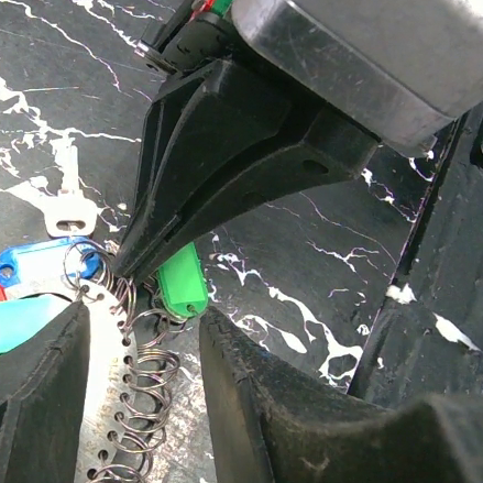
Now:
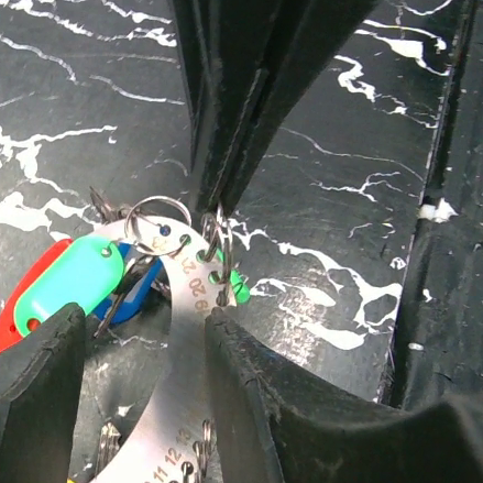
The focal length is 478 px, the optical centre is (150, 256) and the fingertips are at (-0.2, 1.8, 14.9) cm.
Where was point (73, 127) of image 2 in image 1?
[108, 130]
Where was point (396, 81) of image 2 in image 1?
[390, 174]
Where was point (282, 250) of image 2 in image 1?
[271, 293]
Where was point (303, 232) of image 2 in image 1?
[291, 282]
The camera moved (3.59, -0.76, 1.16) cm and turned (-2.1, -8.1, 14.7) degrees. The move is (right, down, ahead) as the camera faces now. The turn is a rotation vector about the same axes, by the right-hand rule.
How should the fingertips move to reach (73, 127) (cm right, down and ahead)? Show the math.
Same point in image 1: (108, 130)
Lens distortion: small
Without the rotation = (108, 130) rotated by (2.1, 8.1, -14.7) degrees = (142, 118)
Disparity in x = 142 − 73 = 69 px
Pixels from centre = 142 − 150 = -8 px
Depth = (focal length × move right − pixels from centre × move ahead) / disparity = (478 × 3.59 − (-8) × 1.16) / 69 = (1716.02 − (-9.28)) / 69 = 1725.3 / 69 = 25.0 cm
Right of the camera = (x − centre x) × depth / focal length = (73 − 150) × 25.0 / 478 = -4.0 cm
Down from the camera = (y − centre y) × depth / focal length = (127 − 256) × 25.0 / 478 = -6.7 cm
From the fingertips = (right, down, depth) − fingertips = (-4.0, -6.7, 25.0) − (-0.2, 1.8, 14.9) = (-3.8, -8.5, 10.1) cm
Between the fingers? no
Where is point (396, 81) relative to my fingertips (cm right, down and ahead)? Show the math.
Same point in image 1: (390, 174)
Lens distortion: small
Without the rotation = (390, 174) rotated by (2.1, 8.1, -14.7) degrees = (449, 75)
Disparity in x = 449 − 396 = 53 px
Pixels from centre = 449 − 150 = 299 px
Depth = (focal length × move right − pixels from centre × move ahead) / disparity = (478 × 3.59 − 299 × 1.16) / 53 = (1716.02 − 346.84) / 53 = 1369.18 / 53 = 25.8 cm
Right of the camera ≈ 13.5 cm
Down from the camera ≈ -9.6 cm
From the fingertips = (right, down, depth) − fingertips = (13.5, -9.6, 25.8) − (-0.2, 1.8, 14.9) = (13.7, -11.4, 10.9) cm
Between the fingers? no
